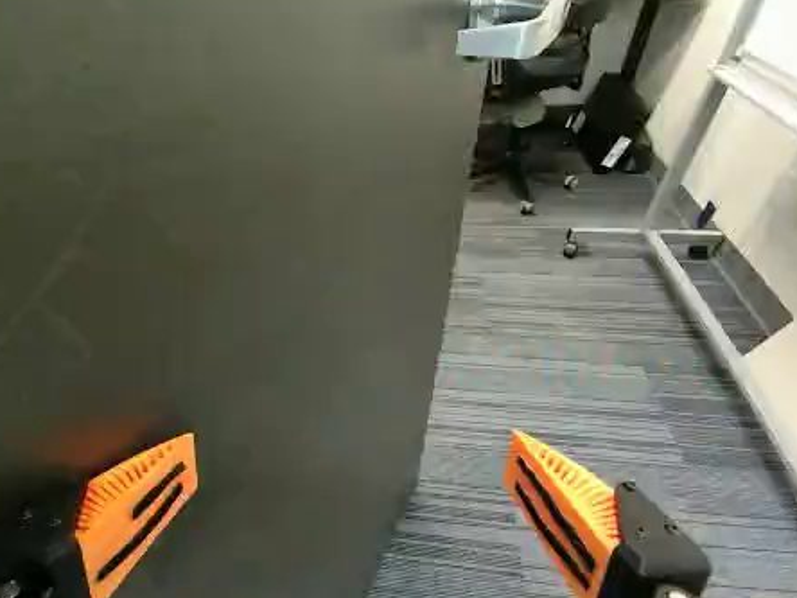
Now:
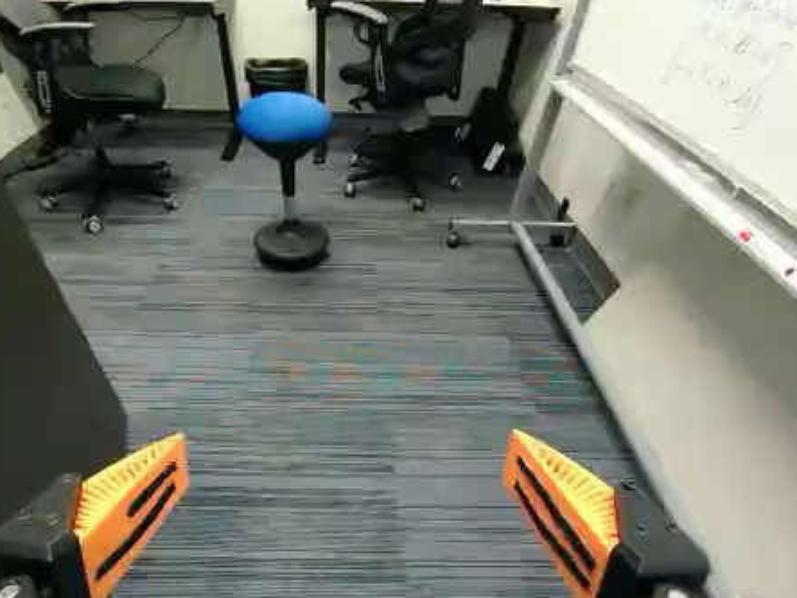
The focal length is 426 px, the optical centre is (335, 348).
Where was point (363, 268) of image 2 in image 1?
[466, 281]
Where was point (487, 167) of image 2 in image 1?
[606, 164]
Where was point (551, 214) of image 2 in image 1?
[690, 220]
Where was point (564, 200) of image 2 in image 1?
[708, 204]
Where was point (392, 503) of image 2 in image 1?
[514, 560]
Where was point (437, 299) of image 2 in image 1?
[554, 318]
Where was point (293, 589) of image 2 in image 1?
out of view
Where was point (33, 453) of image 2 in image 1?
hidden
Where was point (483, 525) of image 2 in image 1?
hidden
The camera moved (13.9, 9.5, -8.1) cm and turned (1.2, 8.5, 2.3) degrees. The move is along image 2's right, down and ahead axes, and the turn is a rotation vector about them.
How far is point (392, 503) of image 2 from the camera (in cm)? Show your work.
Same point in image 1: (514, 560)
Lens distortion: small
Corrected for the turn = (514, 560) rotated by (-1.2, -8.5, -2.3) degrees = (453, 554)
Disparity in x = 453 - 392 = 61 px
Pixels from centre = 453 - 335 = 118 px
Depth = (focal length * move right - pixels from centre * move ahead) / disparity = (426 * 13.9 - 118 * (-8.1)) / 61 = (5921.4 - (-955.8)) / 61 = 6877.2 / 61 = 112.7 cm
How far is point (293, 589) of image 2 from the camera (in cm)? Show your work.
Same point in image 1: out of view, so can't triangulate
Depth: about 96.8 cm
